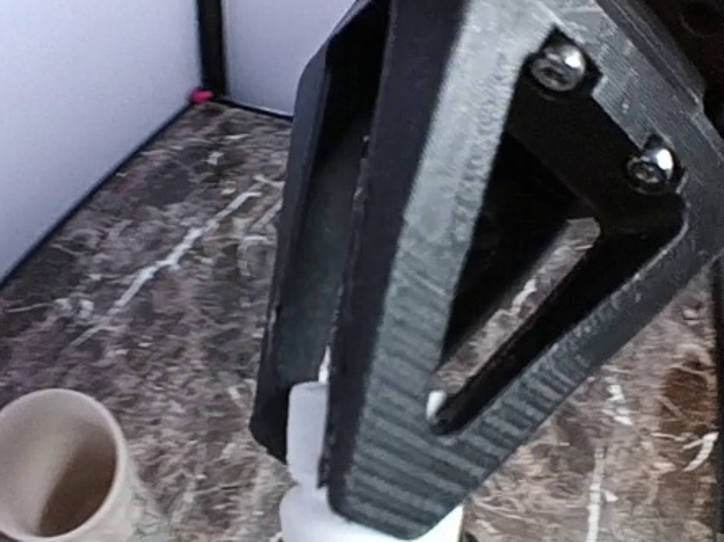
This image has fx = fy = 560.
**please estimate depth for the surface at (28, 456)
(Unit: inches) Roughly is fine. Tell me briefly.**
Close to 11 inches.

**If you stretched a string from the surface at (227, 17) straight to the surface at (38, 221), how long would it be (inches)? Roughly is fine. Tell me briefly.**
It comes to 16 inches.

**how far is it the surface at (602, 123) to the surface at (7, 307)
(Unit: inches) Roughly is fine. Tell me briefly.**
I'd say 22 inches.

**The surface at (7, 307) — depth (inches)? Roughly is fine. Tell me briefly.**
The camera is 19 inches from the surface at (7, 307).

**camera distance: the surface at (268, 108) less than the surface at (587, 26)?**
no

